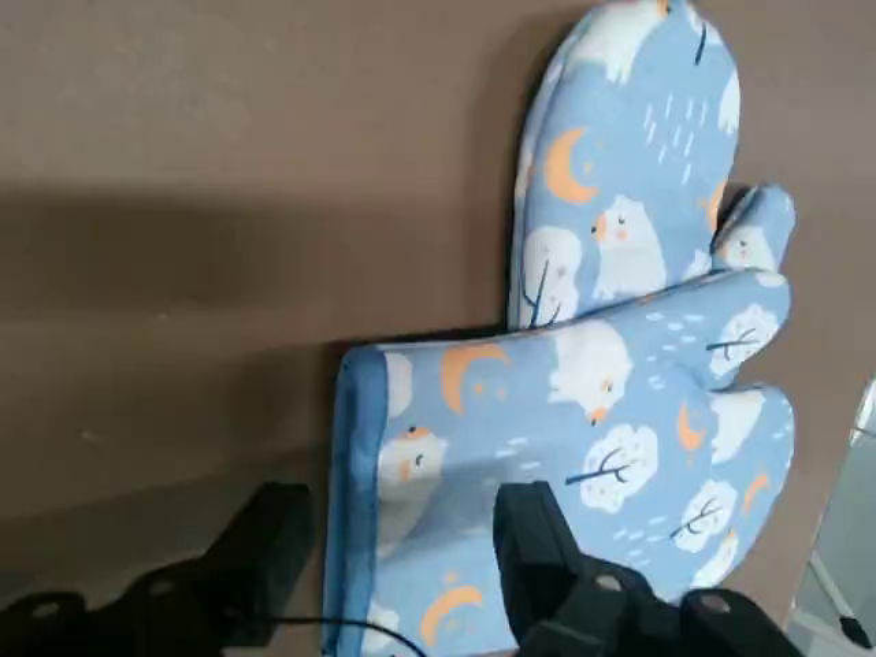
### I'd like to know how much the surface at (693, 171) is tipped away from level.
5°.

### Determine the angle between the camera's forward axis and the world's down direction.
34°.

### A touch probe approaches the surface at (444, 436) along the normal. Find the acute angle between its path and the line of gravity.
5°.

